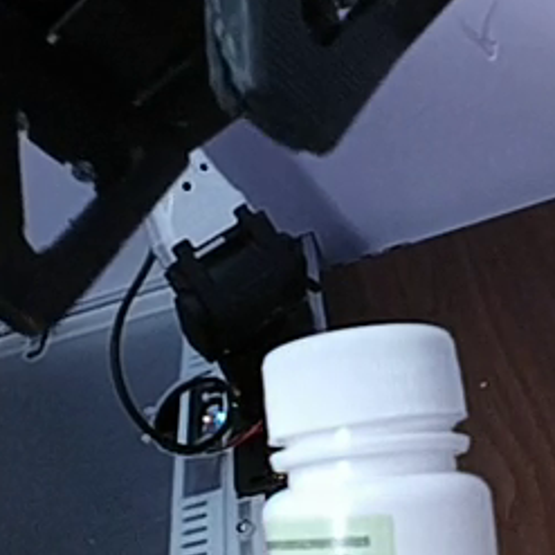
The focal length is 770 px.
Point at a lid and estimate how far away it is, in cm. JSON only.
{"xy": [378, 371], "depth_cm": 8.6}
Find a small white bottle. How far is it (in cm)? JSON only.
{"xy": [378, 533], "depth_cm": 7.6}
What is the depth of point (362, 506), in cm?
7.7
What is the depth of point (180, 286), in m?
0.472
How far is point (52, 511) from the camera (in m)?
0.502
